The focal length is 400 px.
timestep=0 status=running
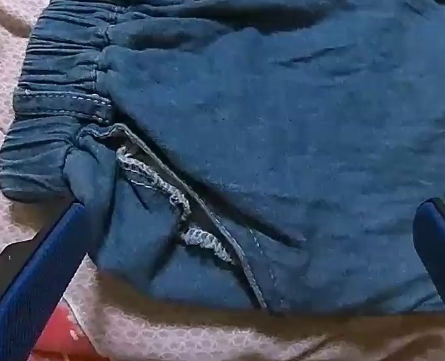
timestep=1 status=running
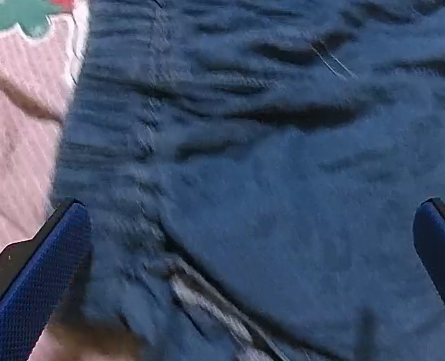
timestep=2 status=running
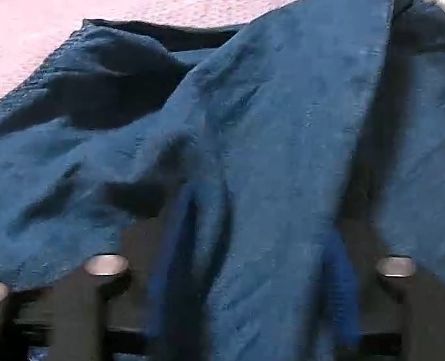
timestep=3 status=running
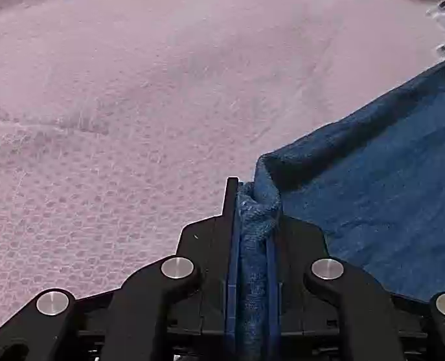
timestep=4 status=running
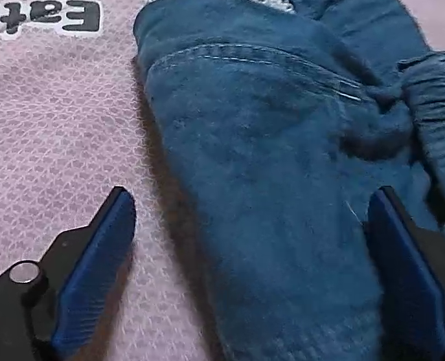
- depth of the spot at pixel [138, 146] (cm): 15.8
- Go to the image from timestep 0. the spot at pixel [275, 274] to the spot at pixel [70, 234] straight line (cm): 6.8
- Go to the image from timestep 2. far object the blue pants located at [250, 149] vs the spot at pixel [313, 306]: blue pants located at [250, 149]
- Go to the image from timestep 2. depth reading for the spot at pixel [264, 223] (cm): 12.8
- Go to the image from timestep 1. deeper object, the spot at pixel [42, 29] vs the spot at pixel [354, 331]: spot at pixel [42, 29]
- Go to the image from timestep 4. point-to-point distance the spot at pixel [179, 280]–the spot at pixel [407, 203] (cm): 8.3
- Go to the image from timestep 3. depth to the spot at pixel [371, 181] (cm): 14.4
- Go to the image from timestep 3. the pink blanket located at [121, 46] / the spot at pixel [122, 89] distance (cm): 3.1
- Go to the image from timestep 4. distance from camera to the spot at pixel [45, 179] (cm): 14.2
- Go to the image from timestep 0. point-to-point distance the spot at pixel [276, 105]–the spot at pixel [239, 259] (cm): 6.3
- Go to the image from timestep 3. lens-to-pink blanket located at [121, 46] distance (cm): 20.6
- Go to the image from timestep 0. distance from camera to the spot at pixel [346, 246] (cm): 14.0
